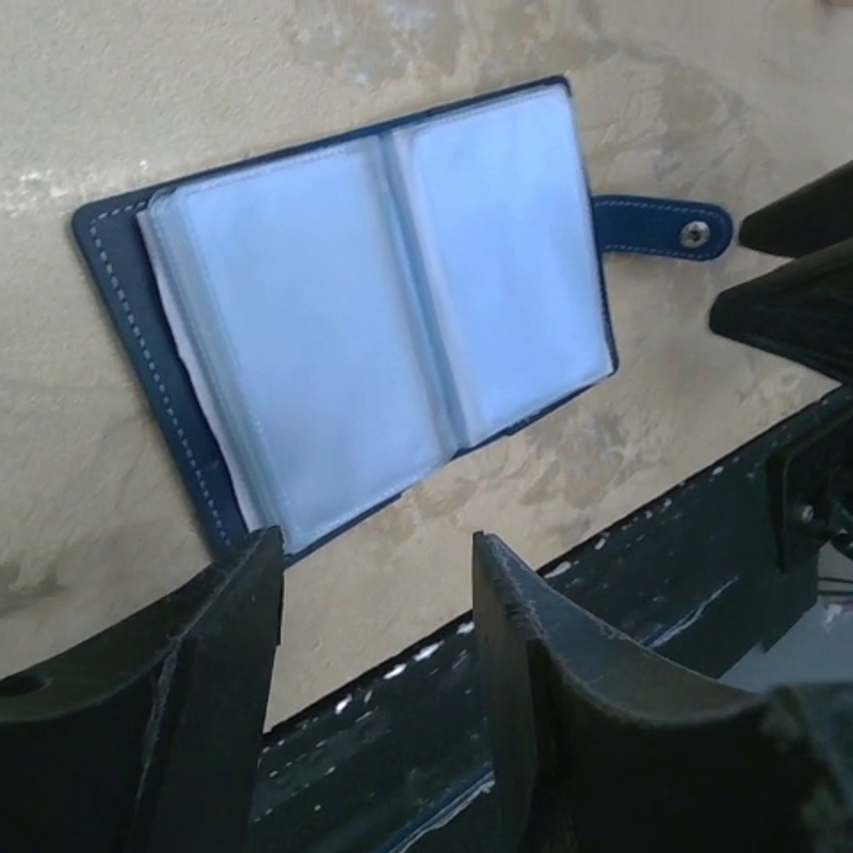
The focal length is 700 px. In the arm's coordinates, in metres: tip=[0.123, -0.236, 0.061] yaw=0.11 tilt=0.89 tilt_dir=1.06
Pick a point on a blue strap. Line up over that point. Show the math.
Blue strap: pixel (633, 223)
Spot straight below the gripper: (287, 505)
Gap right in the image: about 0.136 m
Gap up in the image: about 0.083 m
Image right, in the arm's axes = (cos(yaw), sin(yaw)) = (cos(0.11), sin(0.11)) = (0.994, 0.110)
Image up, in the arm's axes = (-sin(yaw), cos(yaw)) = (-0.110, 0.994)
Move = gap right * image right + gap up * image up = 0.136 * (0.994, 0.110) + 0.083 * (-0.110, 0.994) = (0.126, 0.097) m
Goal = tip + move = (0.123, -0.236) + (0.126, 0.097) = (0.249, -0.139) m
Distance to move = sqrt(0.126^2 + 0.097^2) = 0.159 m
Lined up already (within 0.02 m)? 0.159 >= 0.02, so no
